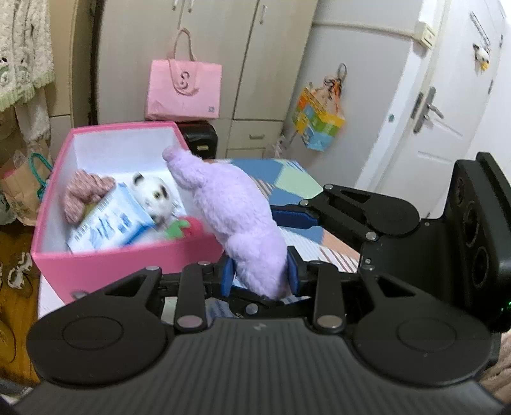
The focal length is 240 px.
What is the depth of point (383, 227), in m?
0.145
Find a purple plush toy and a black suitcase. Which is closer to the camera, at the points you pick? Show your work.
Purple plush toy: pixel (231, 203), depth: about 13.2 cm
Black suitcase: pixel (199, 134), depth: about 97.3 cm
Comparison: 13.2 < 97.3
Closer: purple plush toy
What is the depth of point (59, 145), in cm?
91.8
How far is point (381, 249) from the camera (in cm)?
13.4
